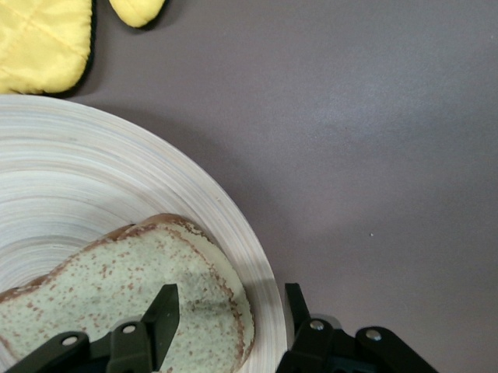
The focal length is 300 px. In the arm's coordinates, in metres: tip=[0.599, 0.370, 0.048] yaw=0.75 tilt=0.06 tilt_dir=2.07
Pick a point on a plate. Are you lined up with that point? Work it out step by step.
Plate: at (83, 172)
Spot straight below the gripper: (231, 296)
Error right in the picture ≈ -0.083 m
Error up in the picture ≈ 0.069 m
Picture right, in the arm's axes = (cos(yaw), sin(yaw)) = (cos(0.75), sin(0.75)) = (0.732, 0.682)
Picture up, in the arm's axes = (-sin(yaw), cos(yaw)) = (-0.682, 0.732)
Move = error right × picture right + error up × picture up = -0.083 × (0.732, 0.682) + 0.069 × (-0.682, 0.732) = (-0.108, -0.006) m
Goal = tip + move = (0.599, 0.370) + (-0.108, -0.006) = (0.491, 0.364) m
Length of the move = √((-0.108)² + (-0.006)²) = 0.108 m
Lined up (within 0.02 m)? 0.108 ≥ 0.02, so no
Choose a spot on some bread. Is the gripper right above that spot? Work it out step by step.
Bread: at (111, 280)
Spot straight below the gripper: (231, 296)
Error right in the picture ≈ -0.066 m
Error up in the picture ≈ 0.010 m
Picture right, in the arm's axes = (cos(yaw), sin(yaw)) = (cos(0.75), sin(0.75)) = (0.732, 0.682)
Picture up, in the arm's axes = (-sin(yaw), cos(yaw)) = (-0.682, 0.732)
Move = error right × picture right + error up × picture up = -0.066 × (0.732, 0.682) + 0.010 × (-0.682, 0.732) = (-0.055, -0.038) m
Goal = tip + move = (0.599, 0.370) + (-0.055, -0.038) = (0.544, 0.332) m
Length of the move = √((-0.055)² + (-0.038)²) = 0.067 m
Lined up (within 0.02 m)? 0.067 ≥ 0.02, so no
